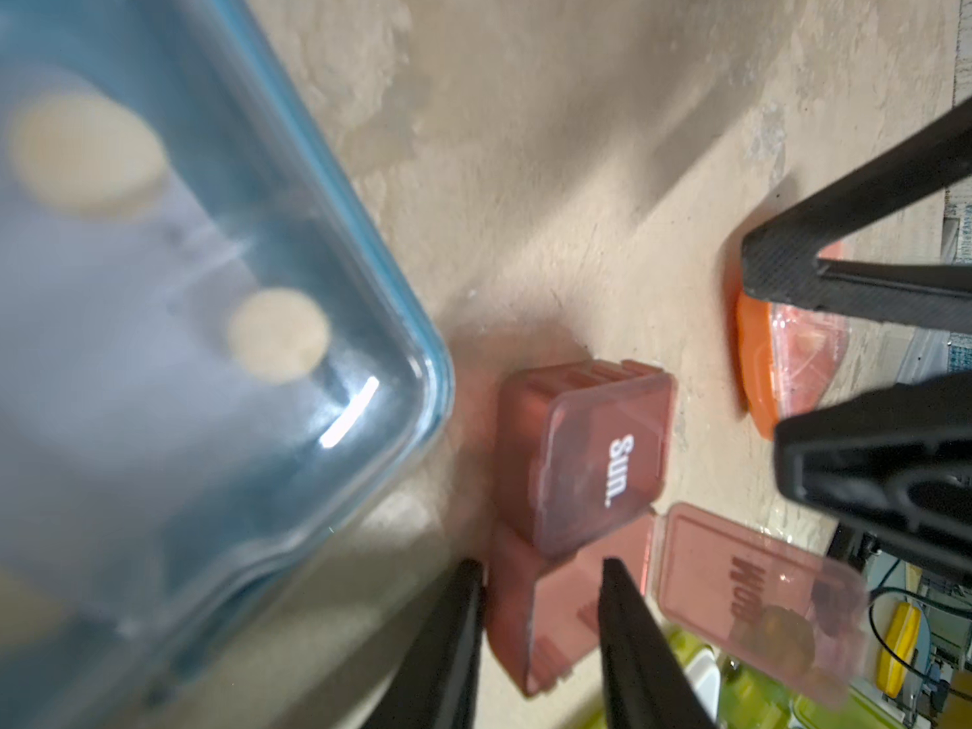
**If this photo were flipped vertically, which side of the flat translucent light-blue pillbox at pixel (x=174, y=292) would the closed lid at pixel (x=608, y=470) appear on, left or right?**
Right.

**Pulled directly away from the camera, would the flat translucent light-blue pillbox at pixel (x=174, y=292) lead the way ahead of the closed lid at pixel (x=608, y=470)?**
No.

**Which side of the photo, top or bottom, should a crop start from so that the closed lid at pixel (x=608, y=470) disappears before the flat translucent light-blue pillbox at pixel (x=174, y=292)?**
Bottom.

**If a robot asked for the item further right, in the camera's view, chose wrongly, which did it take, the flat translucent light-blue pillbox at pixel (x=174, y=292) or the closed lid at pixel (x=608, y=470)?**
The flat translucent light-blue pillbox.

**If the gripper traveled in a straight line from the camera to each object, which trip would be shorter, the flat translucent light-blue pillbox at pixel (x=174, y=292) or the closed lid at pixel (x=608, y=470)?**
The flat translucent light-blue pillbox.

